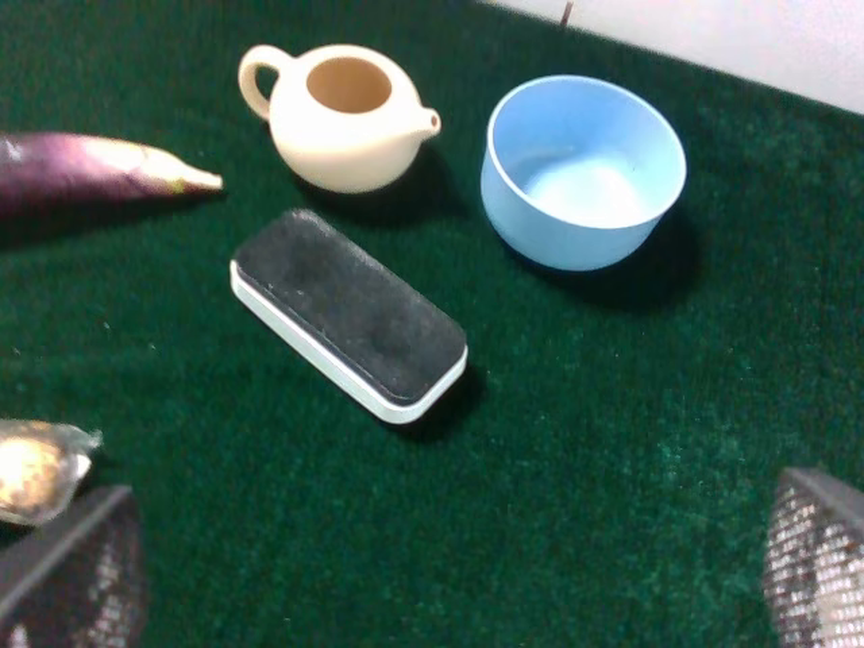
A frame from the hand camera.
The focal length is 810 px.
Q: How far are you from the bowl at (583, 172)? Measure from the fingertips.
A: Roughly 429 mm.
